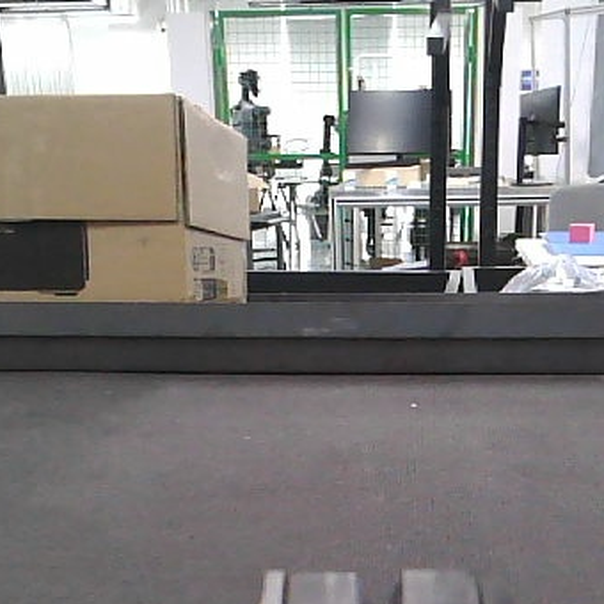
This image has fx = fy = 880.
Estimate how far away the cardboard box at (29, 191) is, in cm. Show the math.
True size: about 20.8 cm
Edges: (29, 96), (29, 299)
Apparent size = 299 - 96 = 203 px
Distance from the camera = focal length * true size / apparent size = 880 * 20.8 / 203 = 90.2 cm
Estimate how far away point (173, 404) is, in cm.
83.2
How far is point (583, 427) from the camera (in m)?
0.740
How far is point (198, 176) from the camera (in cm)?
95.2
